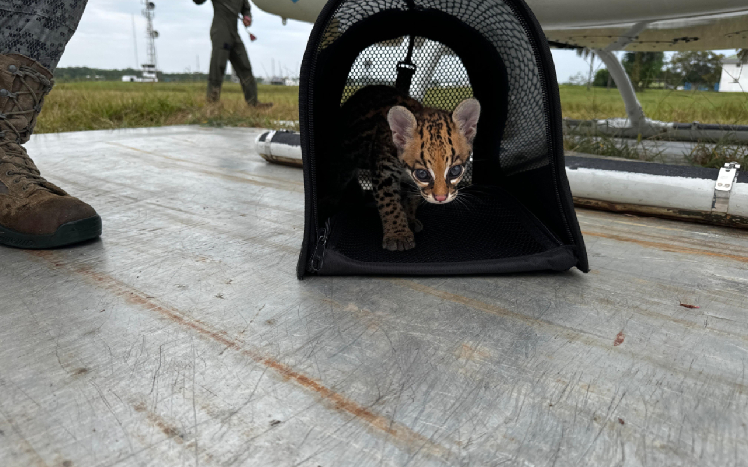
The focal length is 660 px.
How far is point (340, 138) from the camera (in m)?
0.825
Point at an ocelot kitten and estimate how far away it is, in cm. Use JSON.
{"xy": [406, 154], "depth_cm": 69.9}
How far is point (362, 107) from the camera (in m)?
0.806
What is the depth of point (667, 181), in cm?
80.3
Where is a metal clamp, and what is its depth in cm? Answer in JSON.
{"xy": [724, 187], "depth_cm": 76.8}
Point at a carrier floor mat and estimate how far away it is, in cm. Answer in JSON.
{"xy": [449, 239], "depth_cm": 71.8}
